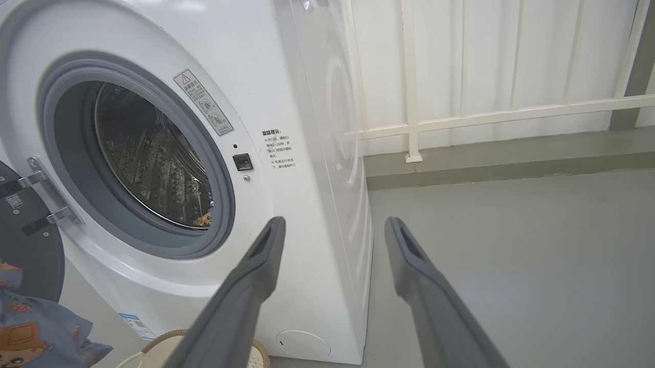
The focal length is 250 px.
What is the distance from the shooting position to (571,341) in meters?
0.452

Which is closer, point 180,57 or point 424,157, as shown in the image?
point 180,57

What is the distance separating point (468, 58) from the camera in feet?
2.962

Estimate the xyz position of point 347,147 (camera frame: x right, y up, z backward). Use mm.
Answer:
(37, 64, -467)

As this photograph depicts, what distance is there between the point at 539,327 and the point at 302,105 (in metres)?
0.634

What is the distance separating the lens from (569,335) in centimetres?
46.0

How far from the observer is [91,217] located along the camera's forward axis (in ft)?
1.468

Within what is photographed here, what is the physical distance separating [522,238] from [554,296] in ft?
0.623

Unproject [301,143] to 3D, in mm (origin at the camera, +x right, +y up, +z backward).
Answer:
(-29, 43, -279)

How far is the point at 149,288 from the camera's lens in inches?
19.17

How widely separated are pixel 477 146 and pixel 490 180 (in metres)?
0.192

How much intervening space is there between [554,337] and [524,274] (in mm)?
159

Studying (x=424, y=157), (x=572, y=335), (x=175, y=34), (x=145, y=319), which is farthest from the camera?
(x=424, y=157)

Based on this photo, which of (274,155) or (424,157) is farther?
(424,157)

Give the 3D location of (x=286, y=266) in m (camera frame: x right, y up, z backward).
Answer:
(-0.062, -0.128, -0.376)

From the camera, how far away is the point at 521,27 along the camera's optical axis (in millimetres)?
822

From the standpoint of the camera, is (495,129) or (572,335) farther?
(495,129)

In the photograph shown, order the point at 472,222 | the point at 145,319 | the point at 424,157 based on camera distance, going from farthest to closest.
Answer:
1. the point at 424,157
2. the point at 472,222
3. the point at 145,319

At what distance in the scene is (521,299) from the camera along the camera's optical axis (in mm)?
547

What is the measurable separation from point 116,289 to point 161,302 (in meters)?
0.110

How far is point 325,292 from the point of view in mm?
390

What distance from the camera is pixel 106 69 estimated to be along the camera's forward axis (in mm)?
298

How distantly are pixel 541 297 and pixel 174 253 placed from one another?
773mm
